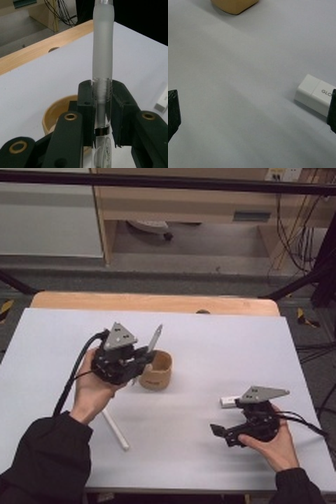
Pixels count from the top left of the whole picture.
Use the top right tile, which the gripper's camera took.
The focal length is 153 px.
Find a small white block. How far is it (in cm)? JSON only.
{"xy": [315, 94], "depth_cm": 11.8}
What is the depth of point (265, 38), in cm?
18.4
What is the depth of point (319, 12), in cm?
19.4
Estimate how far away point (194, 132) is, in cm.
13.7
